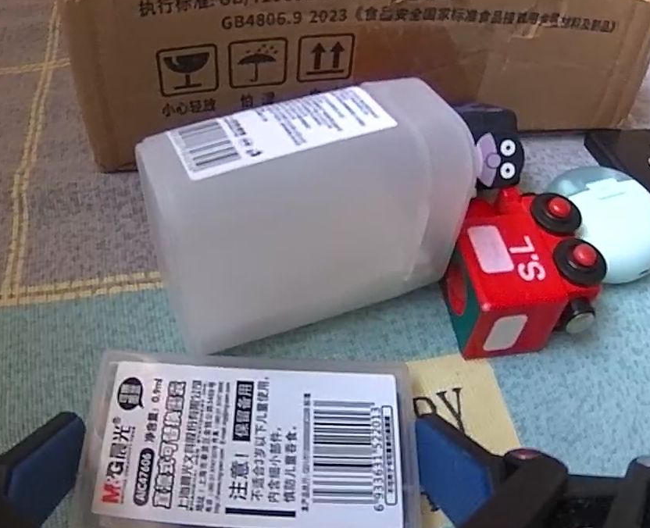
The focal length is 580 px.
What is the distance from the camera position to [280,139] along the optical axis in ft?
0.448

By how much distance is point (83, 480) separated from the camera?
0.128 metres

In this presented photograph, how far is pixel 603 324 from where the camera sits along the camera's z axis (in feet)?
0.628

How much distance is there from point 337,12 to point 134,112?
0.078 metres

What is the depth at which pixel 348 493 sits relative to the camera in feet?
0.443

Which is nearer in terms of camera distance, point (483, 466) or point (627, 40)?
point (483, 466)

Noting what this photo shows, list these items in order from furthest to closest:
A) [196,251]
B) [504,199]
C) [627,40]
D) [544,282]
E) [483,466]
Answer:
[627,40]
[504,199]
[544,282]
[196,251]
[483,466]

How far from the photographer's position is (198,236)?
5.00 inches

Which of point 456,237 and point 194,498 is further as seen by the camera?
point 456,237

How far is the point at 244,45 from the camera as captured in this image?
18.4cm

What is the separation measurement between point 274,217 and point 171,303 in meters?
0.053

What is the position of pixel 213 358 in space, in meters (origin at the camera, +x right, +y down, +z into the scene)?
(-0.030, 0.026, 0.156)

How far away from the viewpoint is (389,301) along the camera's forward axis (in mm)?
187

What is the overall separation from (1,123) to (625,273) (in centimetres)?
26.3

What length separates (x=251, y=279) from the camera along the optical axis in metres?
0.143

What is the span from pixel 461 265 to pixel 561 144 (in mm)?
125

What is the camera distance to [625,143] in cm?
25.4

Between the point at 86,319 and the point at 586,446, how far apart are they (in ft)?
0.527

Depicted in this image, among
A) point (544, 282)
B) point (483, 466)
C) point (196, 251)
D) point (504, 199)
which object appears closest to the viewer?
point (483, 466)

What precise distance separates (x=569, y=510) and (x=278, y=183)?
9.1 centimetres

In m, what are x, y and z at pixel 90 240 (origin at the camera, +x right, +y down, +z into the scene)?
(-0.081, -0.009, 0.191)

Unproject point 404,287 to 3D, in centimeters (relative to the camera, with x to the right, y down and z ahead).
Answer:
(2.4, 0.7, 17.6)

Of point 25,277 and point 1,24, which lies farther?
point 1,24
